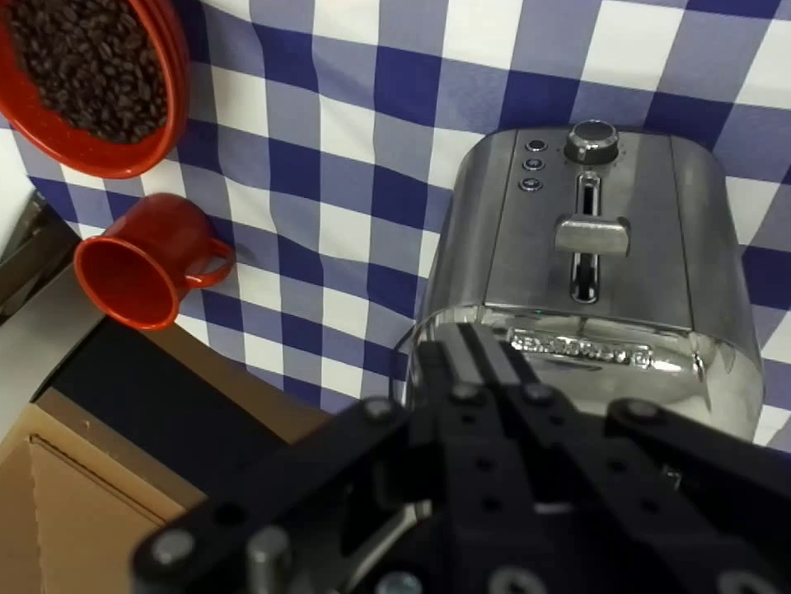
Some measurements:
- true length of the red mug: 4.5 inches
